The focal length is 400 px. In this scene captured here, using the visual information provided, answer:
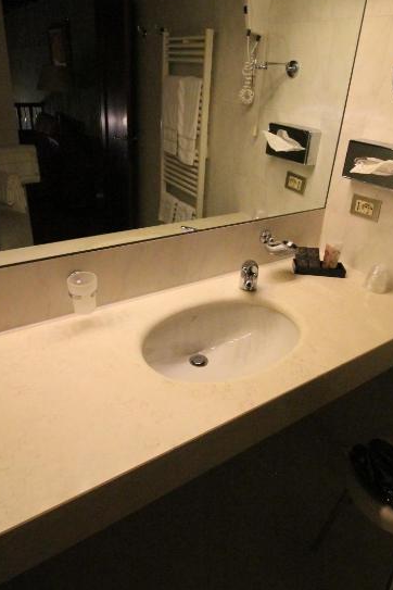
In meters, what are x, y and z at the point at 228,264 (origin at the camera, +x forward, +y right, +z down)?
(1.41, 0.12, -0.11)

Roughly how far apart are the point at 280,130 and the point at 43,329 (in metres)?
1.05

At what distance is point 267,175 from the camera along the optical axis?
1460 mm

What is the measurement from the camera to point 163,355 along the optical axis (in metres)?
1.21

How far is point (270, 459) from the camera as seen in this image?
1.76 meters

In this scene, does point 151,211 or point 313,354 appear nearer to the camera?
point 313,354

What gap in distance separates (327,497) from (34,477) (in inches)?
51.8

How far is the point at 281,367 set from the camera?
996mm

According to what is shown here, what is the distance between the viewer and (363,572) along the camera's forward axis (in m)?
1.41

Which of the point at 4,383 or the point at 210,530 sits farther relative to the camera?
the point at 210,530

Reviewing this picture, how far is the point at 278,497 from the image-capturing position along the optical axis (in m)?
1.62

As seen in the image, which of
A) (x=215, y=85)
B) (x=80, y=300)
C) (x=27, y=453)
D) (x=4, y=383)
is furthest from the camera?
(x=215, y=85)

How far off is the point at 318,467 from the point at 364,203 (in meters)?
1.12

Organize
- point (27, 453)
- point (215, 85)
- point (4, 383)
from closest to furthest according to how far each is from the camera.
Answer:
point (27, 453) → point (4, 383) → point (215, 85)

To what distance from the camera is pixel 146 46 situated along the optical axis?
1.13 metres

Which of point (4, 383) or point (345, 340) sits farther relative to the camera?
point (345, 340)

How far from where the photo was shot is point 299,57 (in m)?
1.33

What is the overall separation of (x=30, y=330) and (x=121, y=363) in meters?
0.29

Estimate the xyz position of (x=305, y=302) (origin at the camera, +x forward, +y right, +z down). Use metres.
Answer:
(1.29, 0.35, 0.02)

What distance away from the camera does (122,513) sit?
0.77m

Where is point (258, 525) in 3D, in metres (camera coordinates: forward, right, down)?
(1.52, 0.23, 0.83)

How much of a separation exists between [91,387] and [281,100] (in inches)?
45.7

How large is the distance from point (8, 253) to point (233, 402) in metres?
0.68
